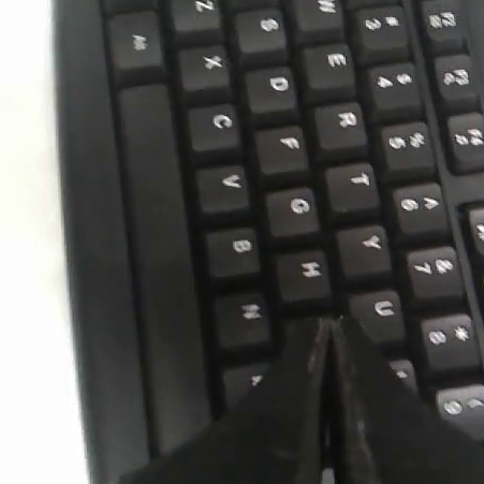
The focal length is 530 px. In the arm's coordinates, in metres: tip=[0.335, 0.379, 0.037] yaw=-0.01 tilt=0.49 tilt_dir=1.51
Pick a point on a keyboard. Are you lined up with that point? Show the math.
Keyboard: at (278, 161)
Spot straight below the gripper: (323, 371)
Offset right in the picture ~ -0.015 m
Offset up in the picture ~ 0.061 m
Picture right, in the arm's axes = (cos(yaw), sin(yaw)) = (cos(-0.01), sin(-0.01)) = (1.000, -0.010)
Picture up, in the arm's axes = (-sin(yaw), cos(yaw)) = (0.010, 1.000)
Move = offset right * picture right + offset up * picture up = -0.015 * (1.000, -0.010) + 0.061 * (0.010, 1.000) = (-0.014, 0.061) m
Target = tip + move = (0.335, 0.379) + (-0.014, 0.061) = (0.321, 0.440) m
Distance to move = sqrt((-0.014)**2 + 0.061**2) = 0.063 m
Lined up (within 0.02 m)? 0.063 >= 0.02, so no
